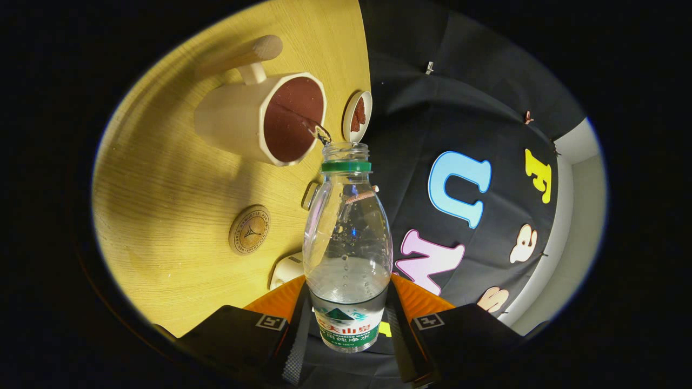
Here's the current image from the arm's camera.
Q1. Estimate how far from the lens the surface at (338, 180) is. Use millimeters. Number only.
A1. 101

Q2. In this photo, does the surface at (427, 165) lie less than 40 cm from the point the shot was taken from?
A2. no

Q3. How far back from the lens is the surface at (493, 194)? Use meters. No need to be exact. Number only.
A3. 0.61

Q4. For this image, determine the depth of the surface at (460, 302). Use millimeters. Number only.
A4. 576

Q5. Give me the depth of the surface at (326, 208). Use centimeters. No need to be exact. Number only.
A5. 10

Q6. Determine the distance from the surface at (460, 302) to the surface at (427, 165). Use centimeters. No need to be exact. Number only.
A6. 74

